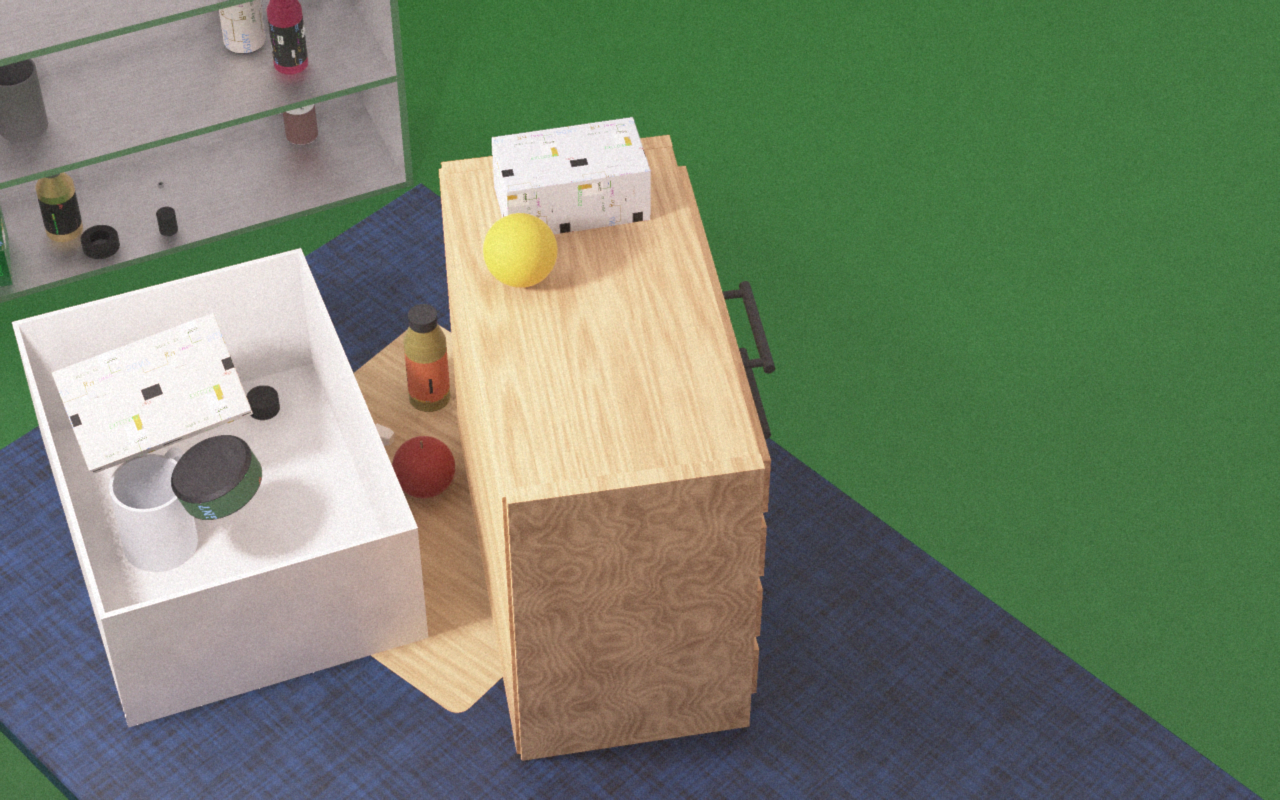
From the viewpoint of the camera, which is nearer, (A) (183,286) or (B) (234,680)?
(B) (234,680)

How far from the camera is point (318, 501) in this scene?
2.583 meters

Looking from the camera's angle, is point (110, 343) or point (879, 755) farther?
point (110, 343)

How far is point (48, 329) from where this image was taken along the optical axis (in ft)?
8.337

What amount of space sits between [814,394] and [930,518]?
0.944 feet

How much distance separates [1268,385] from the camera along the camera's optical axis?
3.795 meters

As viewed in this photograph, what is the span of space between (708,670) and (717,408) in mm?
287

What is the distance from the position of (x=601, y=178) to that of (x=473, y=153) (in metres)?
1.895

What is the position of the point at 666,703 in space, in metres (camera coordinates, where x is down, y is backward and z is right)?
(0.284, -2.347, 0.025)

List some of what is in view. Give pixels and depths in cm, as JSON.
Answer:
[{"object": "bottle", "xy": [426, 360], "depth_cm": 261.3}, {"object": "box", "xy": [574, 175], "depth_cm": 227.4}]

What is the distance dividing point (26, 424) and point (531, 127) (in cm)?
99.0

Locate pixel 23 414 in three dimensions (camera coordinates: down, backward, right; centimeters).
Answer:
(2.2, -374.8, -92.1)

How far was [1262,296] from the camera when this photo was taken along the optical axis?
392.2 centimetres

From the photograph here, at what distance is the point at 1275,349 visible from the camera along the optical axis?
12.616 ft

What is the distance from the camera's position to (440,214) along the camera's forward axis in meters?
2.878

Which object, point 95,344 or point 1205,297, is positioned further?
point 1205,297

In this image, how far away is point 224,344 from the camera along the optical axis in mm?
2472

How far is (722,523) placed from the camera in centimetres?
216.5
